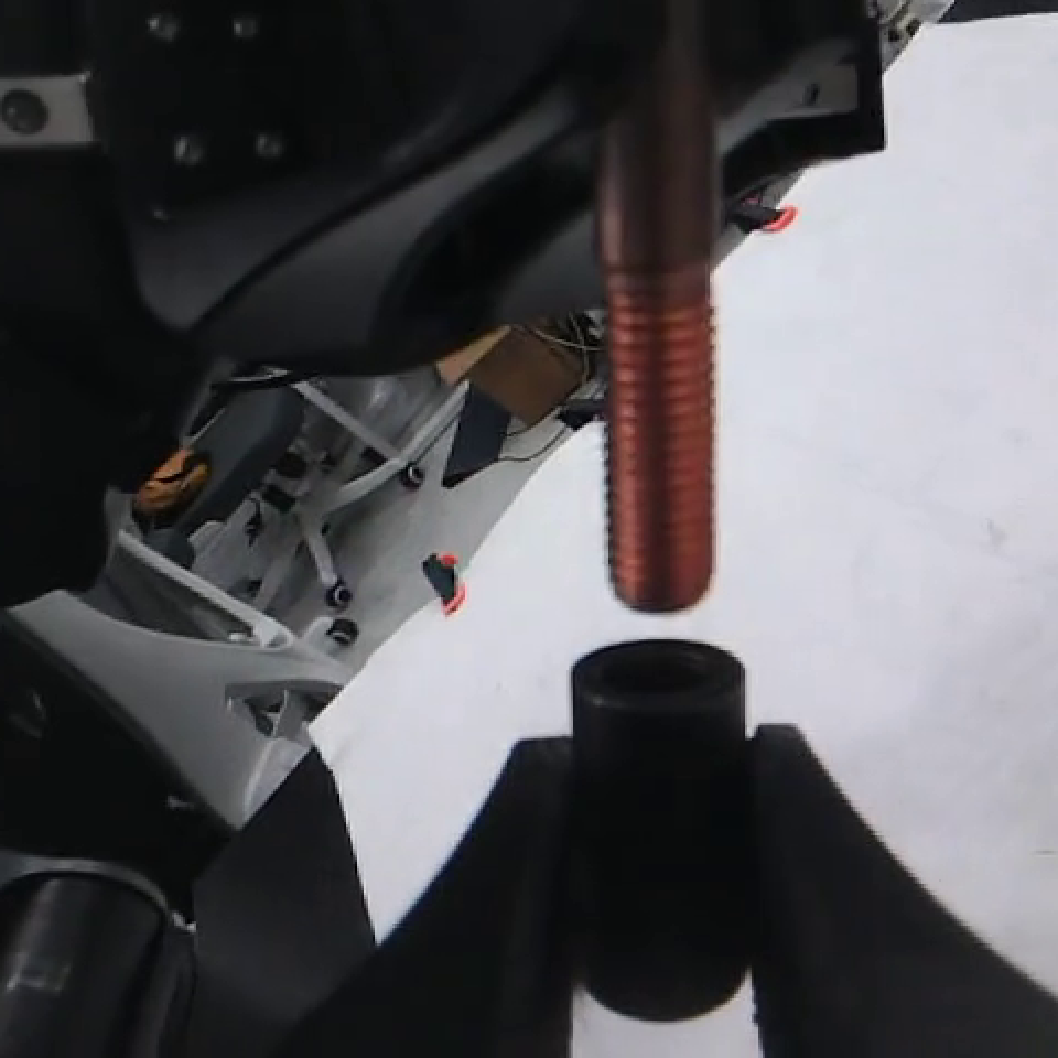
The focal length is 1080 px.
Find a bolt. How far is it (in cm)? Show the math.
Position in the image: (660, 422)
Edge pixels: (657, 60), (657, 611)
Size in the image = 611 - 60 = 551 px
Real size: about 4.5 cm
Distance = focal length * real size / size in the image = 1080 * 4.5 / 551 = 8.8 cm
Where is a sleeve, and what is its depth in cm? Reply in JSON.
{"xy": [660, 884], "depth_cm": 10.2}
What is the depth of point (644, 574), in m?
0.095
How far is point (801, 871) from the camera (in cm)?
8.7
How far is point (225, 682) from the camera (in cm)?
88.9
